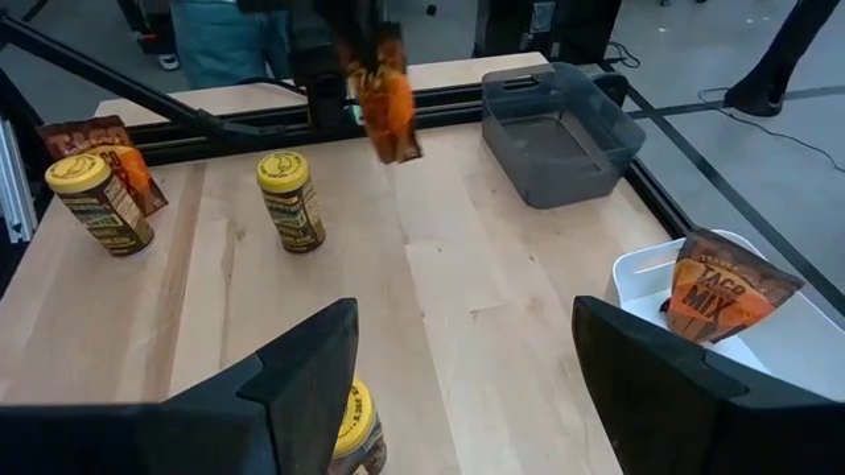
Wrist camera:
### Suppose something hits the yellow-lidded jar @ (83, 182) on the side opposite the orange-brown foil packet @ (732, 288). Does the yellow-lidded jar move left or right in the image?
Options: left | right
right

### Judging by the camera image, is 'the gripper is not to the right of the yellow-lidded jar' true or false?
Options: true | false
false

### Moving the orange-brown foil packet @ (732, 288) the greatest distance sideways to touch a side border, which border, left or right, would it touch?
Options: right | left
left

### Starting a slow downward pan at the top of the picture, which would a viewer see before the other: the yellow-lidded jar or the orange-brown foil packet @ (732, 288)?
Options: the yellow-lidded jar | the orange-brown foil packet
the yellow-lidded jar

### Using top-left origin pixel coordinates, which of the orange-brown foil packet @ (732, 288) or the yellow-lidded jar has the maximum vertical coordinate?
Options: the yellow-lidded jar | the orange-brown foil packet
the orange-brown foil packet

